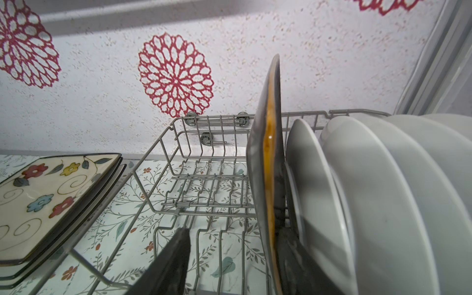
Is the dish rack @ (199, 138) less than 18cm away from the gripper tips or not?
nope

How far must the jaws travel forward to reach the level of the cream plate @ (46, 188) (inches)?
The cream plate @ (46, 188): 7.4in.

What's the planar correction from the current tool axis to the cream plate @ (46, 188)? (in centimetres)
The gripper should go 35.7cm left and 12.9cm down.

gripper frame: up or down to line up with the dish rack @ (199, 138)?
It's down in the gripper's frame.

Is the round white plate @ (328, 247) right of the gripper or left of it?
Right, I think.

